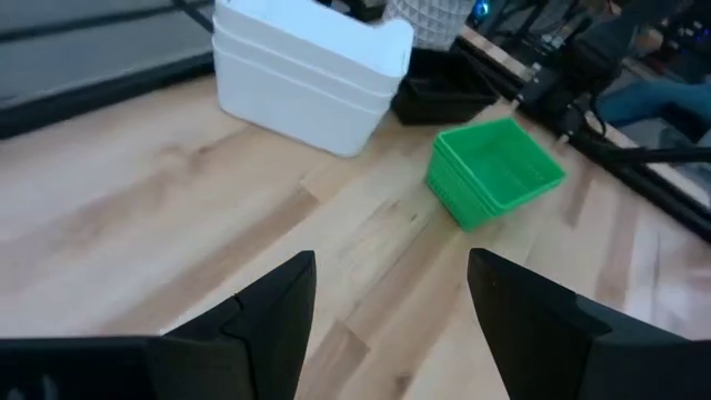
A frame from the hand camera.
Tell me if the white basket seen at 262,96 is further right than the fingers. no
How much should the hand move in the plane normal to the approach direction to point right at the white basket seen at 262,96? Go 11.5 centimeters to the left and 3.3 centimeters up.
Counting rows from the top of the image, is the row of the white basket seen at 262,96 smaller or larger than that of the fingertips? The row number is smaller for the white basket seen at 262,96.
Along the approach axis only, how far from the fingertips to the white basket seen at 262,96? Close to 30.6 centimeters.
